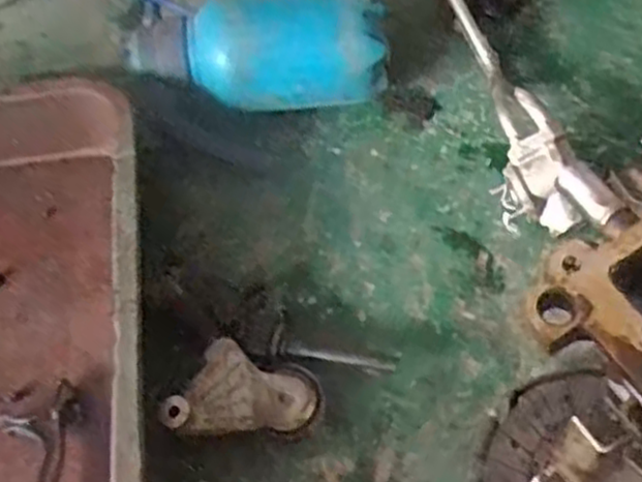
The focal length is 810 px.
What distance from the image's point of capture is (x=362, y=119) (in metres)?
0.987

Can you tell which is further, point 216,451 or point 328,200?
point 328,200

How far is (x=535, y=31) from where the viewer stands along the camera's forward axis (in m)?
1.020

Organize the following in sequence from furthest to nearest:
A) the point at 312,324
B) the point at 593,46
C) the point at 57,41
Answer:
the point at 57,41 → the point at 593,46 → the point at 312,324

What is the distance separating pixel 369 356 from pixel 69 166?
41.6 centimetres

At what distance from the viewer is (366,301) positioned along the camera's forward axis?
0.857m

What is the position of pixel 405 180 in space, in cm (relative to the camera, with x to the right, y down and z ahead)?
(9.8, -7.0, 93.3)

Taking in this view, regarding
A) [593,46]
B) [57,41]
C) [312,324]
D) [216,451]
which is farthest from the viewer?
[57,41]

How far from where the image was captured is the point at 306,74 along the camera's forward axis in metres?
0.980

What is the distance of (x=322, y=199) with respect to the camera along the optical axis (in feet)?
3.073

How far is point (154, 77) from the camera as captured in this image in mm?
914

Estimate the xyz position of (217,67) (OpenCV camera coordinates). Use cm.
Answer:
(-11.4, -19.2, 91.8)

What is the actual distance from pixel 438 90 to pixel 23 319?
54.8cm

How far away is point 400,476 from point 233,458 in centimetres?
15.6

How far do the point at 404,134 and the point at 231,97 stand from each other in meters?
0.208

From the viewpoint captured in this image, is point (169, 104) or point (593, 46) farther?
point (593, 46)

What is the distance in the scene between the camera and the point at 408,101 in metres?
0.997

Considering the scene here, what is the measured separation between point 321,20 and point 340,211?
0.234 metres

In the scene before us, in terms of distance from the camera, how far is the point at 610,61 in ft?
3.300

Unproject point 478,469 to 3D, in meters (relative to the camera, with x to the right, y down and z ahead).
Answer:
(0.138, 0.201, 0.693)

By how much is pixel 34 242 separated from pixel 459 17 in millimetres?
553

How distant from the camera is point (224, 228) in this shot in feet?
2.940

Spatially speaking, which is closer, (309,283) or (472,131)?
(309,283)
